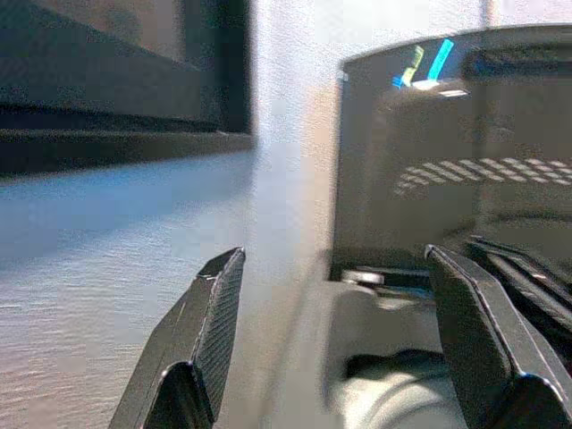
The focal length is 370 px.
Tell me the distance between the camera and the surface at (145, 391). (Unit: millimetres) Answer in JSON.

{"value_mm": 64}

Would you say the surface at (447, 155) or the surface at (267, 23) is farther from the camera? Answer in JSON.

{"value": "surface at (267, 23)"}

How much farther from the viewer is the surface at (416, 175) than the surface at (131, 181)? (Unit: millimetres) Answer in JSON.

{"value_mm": 144}

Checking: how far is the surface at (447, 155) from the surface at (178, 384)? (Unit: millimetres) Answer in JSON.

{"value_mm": 429}

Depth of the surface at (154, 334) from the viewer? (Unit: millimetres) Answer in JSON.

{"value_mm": 75}

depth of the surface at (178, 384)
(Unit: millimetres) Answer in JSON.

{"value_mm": 67}

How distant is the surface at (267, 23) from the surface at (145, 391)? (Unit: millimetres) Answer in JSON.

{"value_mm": 622}

